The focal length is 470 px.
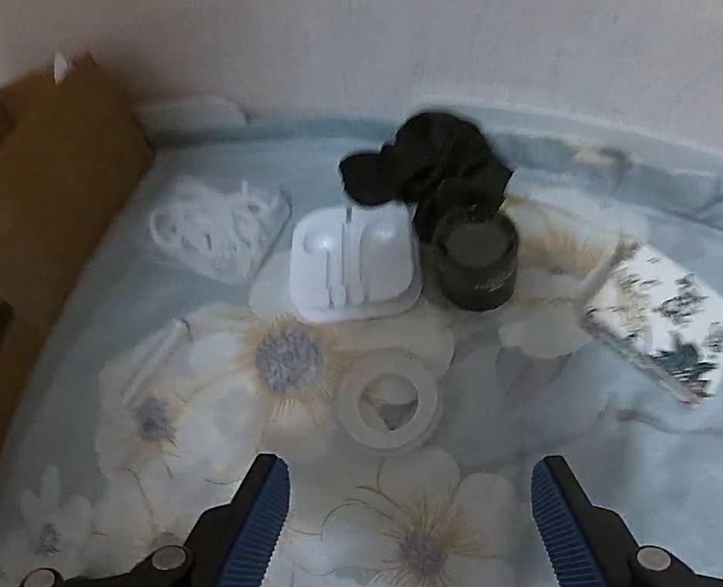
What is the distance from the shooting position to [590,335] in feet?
0.586

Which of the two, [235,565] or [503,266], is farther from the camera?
[503,266]

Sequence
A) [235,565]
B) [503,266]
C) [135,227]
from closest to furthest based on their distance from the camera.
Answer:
[235,565], [503,266], [135,227]

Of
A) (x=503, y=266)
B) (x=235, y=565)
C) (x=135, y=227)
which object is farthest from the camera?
(x=135, y=227)

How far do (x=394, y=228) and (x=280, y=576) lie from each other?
0.522 feet

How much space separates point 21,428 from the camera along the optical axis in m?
0.222

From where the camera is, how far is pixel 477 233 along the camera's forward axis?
18.8cm

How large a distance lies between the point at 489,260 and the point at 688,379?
3.79 inches

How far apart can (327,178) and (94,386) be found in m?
0.171

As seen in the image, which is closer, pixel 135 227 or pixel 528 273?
pixel 528 273

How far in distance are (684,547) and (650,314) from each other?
0.319 feet

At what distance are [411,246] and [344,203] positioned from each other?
0.050m

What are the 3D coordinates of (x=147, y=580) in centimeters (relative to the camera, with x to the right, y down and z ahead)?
(-3.9, 4.9, 6.6)

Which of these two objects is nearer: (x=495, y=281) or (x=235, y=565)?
(x=235, y=565)

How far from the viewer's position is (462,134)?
0.199 m

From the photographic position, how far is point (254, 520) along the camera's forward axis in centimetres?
9.0

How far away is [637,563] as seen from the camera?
61 mm

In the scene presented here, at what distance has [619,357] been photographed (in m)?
0.172

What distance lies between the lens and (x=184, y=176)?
11.27 inches

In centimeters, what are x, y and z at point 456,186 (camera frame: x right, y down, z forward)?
(4.0, -4.6, 19.7)

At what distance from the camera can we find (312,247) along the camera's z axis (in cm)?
22.4

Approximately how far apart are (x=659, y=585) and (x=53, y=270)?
298mm

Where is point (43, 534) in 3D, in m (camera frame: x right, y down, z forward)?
(-0.177, 0.123, 0.187)
